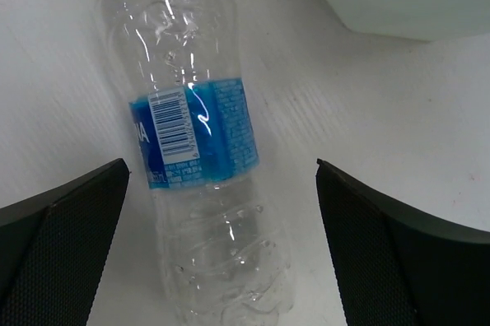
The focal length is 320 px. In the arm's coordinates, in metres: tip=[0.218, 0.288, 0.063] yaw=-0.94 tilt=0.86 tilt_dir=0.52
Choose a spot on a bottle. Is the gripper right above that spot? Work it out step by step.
Bottle: at (166, 6)
Where the gripper would land: (220, 169)
Offset right in the picture ≈ -0.029 m
Offset up in the picture ≈ 0.088 m
Picture right, in the arm's axes = (cos(yaw), sin(yaw)) = (cos(-0.94), sin(-0.94)) = (0.590, -0.808)
Picture up, in the arm's axes = (-sin(yaw), cos(yaw)) = (0.808, 0.590)
Move = offset right * picture right + offset up * picture up = -0.029 * (0.590, -0.808) + 0.088 * (0.808, 0.590) = (0.054, 0.075) m
Target = tip + move = (0.218, 0.288) + (0.054, 0.075) = (0.272, 0.363) m
Distance to move = sqrt(0.054^2 + 0.075^2) = 0.092 m
Lined up (within 0.02 m)? 0.092 >= 0.02, so no
